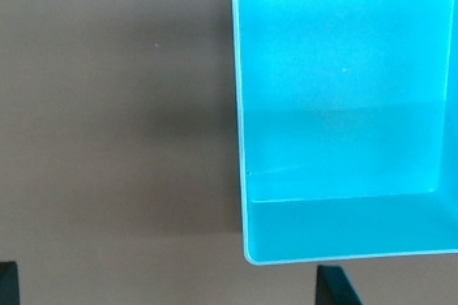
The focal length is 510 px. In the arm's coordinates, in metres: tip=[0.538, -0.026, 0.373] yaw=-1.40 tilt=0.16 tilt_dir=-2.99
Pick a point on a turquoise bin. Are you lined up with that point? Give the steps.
Turquoise bin: at (380, 14)
Where the gripper would land: (192, 54)
Gap right in the picture ≈ 0.192 m
Gap up in the picture ≈ 0.039 m
Picture right, in the arm's axes = (cos(yaw), sin(yaw)) = (cos(-1.40), sin(-1.40)) = (0.170, -0.985)
Picture up, in the arm's axes = (-sin(yaw), cos(yaw)) = (0.985, 0.170)
Move = gap right × picture right + gap up × picture up = 0.192 × (0.170, -0.985) + 0.039 × (0.985, 0.170) = (0.071, -0.182) m
New position = tip + move = (0.538, -0.026) + (0.071, -0.182) = (0.609, -0.208) m
Length of the move = √(0.071² + (-0.182)²) = 0.195 m
Lined up (within 0.02 m)? 0.195 ≥ 0.02, so no
